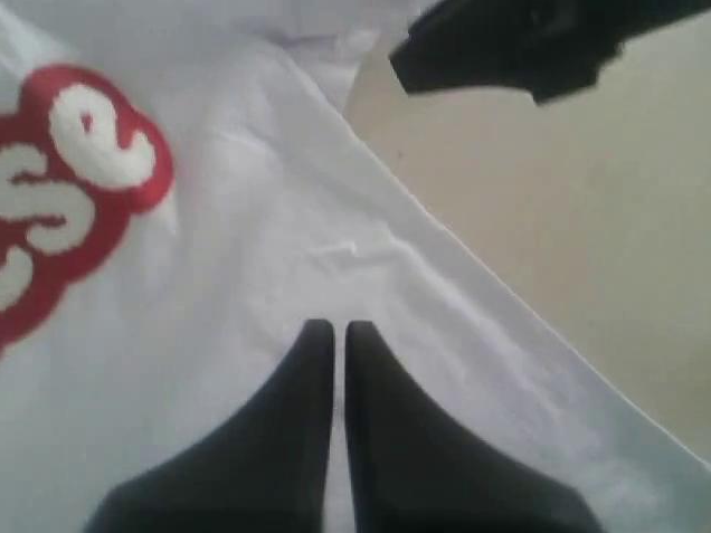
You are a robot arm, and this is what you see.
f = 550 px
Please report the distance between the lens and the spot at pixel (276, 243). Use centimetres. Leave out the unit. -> 27.7
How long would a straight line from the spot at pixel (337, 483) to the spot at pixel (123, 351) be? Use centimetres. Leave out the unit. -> 11.6
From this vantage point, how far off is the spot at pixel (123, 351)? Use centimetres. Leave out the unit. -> 24.2
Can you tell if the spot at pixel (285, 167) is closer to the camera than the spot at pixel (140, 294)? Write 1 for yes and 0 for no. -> 0
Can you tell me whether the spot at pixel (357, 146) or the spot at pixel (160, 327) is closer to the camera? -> spot at pixel (160, 327)
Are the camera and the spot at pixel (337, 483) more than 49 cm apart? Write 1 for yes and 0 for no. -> 0
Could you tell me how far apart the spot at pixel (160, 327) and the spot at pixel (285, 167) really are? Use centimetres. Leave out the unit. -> 10.1
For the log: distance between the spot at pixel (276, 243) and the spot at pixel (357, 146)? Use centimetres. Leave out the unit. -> 7.3
